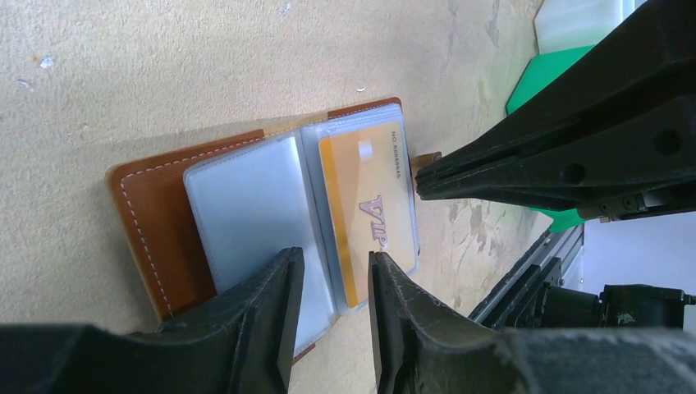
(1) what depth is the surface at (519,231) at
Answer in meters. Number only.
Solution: 0.410
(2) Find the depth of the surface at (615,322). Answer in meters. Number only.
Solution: 0.388
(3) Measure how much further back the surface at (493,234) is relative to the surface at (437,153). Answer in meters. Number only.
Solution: 0.122
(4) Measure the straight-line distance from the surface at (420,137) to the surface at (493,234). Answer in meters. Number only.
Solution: 0.166
